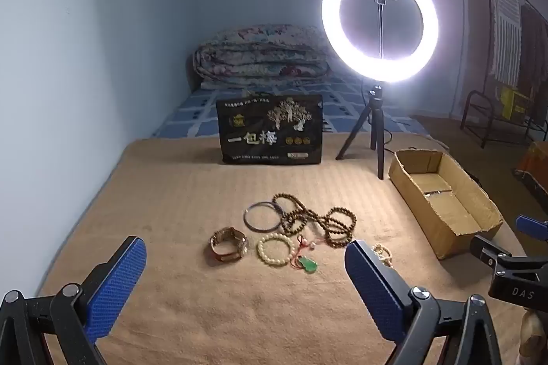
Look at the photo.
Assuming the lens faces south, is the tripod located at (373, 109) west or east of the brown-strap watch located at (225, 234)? west
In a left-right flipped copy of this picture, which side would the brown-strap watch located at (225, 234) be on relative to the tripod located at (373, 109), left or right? right
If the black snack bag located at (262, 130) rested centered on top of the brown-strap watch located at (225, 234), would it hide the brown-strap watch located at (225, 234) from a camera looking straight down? yes
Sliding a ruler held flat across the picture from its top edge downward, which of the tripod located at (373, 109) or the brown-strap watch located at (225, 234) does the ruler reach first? the tripod
